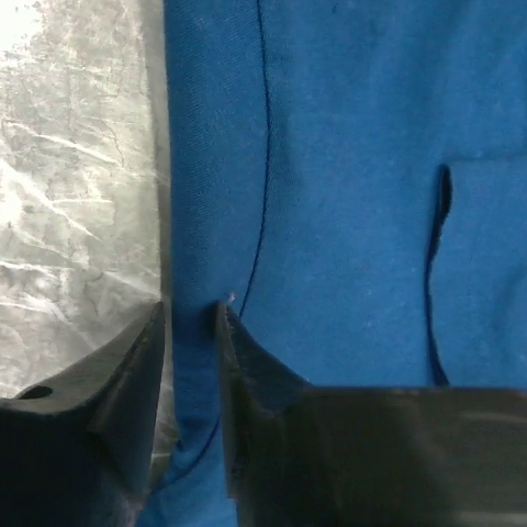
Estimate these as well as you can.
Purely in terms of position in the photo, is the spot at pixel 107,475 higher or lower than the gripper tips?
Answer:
lower
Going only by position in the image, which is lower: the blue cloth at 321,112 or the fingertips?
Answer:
the fingertips
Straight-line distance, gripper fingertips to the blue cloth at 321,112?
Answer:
79 mm
